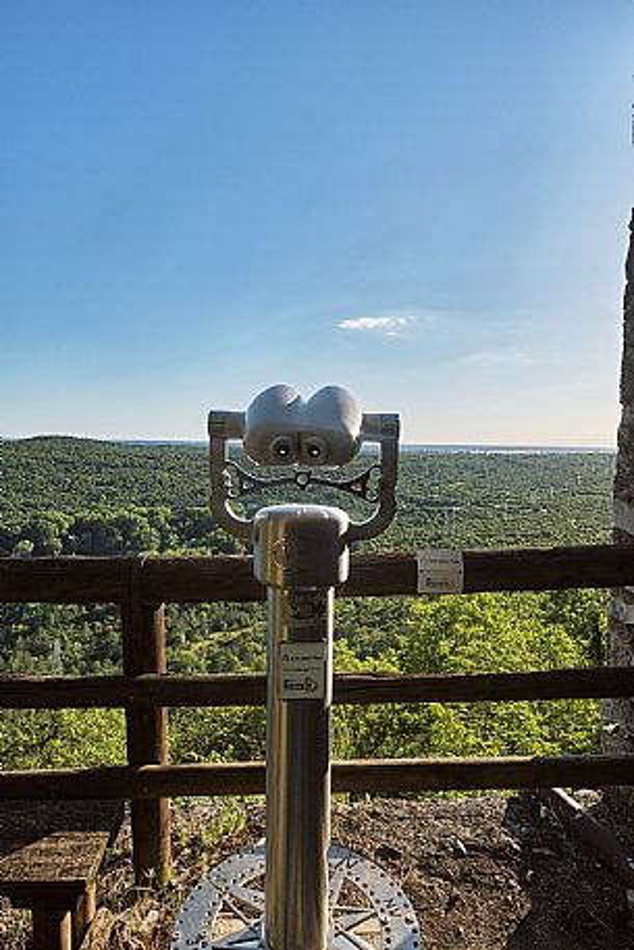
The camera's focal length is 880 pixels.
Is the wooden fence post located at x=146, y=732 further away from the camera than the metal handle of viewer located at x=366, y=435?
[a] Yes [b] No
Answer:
[a]
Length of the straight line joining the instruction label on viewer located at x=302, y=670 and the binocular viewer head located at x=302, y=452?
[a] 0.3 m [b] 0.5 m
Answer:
[b]
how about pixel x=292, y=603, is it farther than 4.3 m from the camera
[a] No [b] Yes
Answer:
[a]
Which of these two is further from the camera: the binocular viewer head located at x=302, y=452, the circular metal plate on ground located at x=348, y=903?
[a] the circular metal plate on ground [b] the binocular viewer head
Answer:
[a]
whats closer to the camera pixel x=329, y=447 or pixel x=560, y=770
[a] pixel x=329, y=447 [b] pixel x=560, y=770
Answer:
[a]
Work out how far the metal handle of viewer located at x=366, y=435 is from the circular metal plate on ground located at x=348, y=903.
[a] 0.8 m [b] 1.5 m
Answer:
[b]
